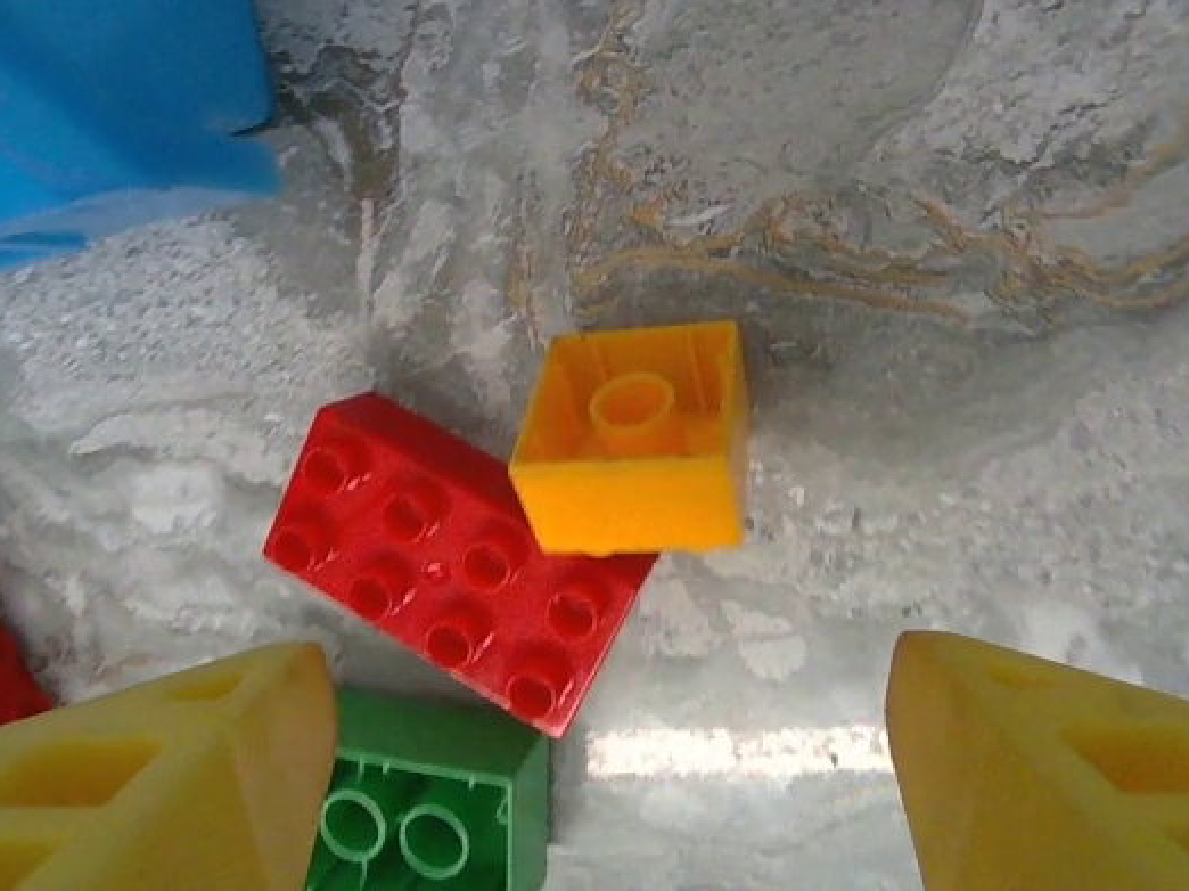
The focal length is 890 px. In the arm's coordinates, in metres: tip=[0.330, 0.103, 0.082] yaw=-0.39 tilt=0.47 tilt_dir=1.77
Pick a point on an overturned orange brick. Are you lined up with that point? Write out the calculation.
Overturned orange brick: at (634, 436)
Where the gripper would land: (682, 571)
Gap right in the image ≈ -0.007 m
Gap up in the image ≈ 0.020 m
Image right, in the arm's axes = (cos(yaw), sin(yaw)) = (cos(-0.39), sin(-0.39)) = (0.925, -0.380)
Image up, in the arm's axes = (-sin(yaw), cos(yaw)) = (0.380, 0.925)
Move = gap right * image right + gap up * image up = -0.007 * (0.925, -0.380) + 0.020 * (0.380, 0.925) = (0.001, 0.021) m
Target = tip + move = (0.330, 0.103) + (0.001, 0.021) = (0.331, 0.124) m
Distance to move = sqrt(0.001^2 + 0.021^2) = 0.021 m
Lined up (within 0.02 m)? 0.021 >= 0.02, so no
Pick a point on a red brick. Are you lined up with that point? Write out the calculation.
Red brick: at (461, 557)
Where the gripper would land: (682, 571)
Gap right in the image ≈ -0.038 m
Gap up in the image ≈ -0.002 m
Image right, in the arm's axes = (cos(yaw), sin(yaw)) = (cos(-0.39), sin(-0.39)) = (0.925, -0.380)
Image up, in the arm's axes = (-sin(yaw), cos(yaw)) = (0.380, 0.925)
Move = gap right * image right + gap up * image up = -0.038 * (0.925, -0.380) + (-0.002) * (0.380, 0.925) = (-0.036, 0.013) m
Target = tip + move = (0.330, 0.103) + (-0.036, 0.013) = (0.294, 0.116) m
Distance to move = sqrt((-0.036)^2 + 0.013^2) = 0.038 m
Lined up (within 0.02 m)? 0.038 >= 0.02, so no
